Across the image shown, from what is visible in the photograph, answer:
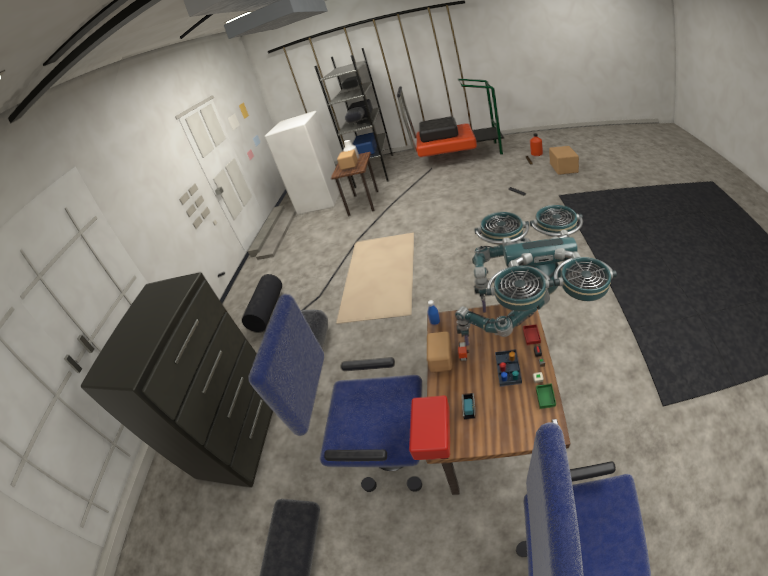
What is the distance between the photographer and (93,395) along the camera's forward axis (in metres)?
1.820

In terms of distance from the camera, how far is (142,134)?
3.327m

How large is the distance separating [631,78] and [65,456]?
9.408 metres

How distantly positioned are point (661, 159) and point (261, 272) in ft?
20.551

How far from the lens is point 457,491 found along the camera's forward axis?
2.099m

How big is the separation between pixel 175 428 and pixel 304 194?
4278 millimetres

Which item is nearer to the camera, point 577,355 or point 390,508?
point 390,508

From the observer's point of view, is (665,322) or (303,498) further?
(665,322)

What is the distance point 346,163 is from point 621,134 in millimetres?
4972

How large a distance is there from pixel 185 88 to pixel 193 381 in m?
4.030

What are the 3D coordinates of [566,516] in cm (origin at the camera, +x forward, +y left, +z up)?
(78.4, -48.1, -60.2)

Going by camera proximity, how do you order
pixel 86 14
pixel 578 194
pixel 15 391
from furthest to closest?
pixel 578 194, pixel 15 391, pixel 86 14

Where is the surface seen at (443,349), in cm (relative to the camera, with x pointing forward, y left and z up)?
(199.1, -32.0, -33.1)

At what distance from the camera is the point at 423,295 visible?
12.037 feet

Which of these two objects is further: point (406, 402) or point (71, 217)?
point (71, 217)

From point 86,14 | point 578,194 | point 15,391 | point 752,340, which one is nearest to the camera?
point 86,14

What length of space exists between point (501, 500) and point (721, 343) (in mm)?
2263

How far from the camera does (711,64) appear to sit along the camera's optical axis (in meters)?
3.745

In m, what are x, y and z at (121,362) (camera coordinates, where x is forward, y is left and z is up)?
(1.849, 1.575, -0.447)

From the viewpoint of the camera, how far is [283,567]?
187.7cm

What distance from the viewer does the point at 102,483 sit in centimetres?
229.5

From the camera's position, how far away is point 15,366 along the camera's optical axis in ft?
5.808

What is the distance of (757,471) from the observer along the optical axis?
1.430m
